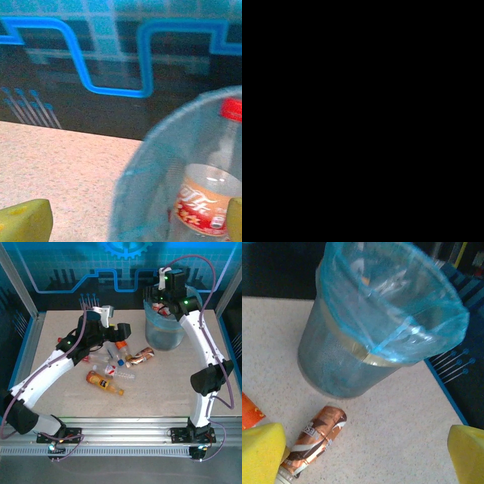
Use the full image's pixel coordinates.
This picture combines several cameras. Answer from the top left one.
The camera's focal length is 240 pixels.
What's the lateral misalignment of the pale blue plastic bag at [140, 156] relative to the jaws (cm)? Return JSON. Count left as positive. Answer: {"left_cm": -0.3}
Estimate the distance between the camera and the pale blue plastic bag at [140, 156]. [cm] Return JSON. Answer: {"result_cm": 20.2}
